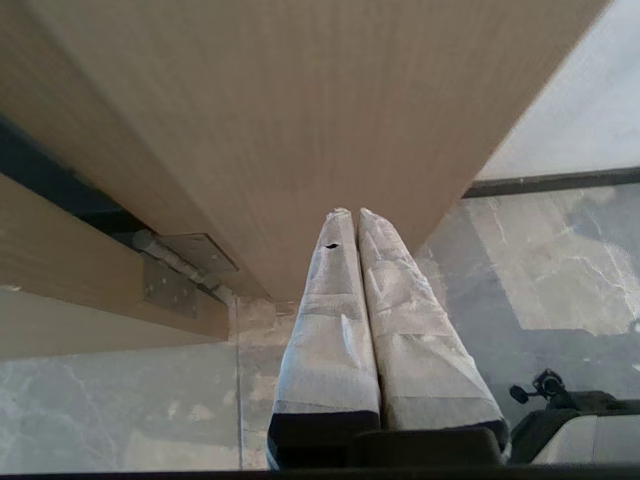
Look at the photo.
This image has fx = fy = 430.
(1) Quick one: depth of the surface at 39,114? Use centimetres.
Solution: Approx. 19.0 centimetres.
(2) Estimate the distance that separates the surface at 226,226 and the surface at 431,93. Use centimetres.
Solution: Approx. 19.2 centimetres.
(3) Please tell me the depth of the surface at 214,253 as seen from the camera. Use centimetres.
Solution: Approx. 43.2 centimetres.
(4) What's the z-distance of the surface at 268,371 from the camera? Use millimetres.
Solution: Approx. 654 millimetres.
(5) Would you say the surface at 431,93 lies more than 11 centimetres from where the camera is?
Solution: Yes.
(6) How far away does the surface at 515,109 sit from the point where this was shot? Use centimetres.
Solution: Approx. 20.2 centimetres.
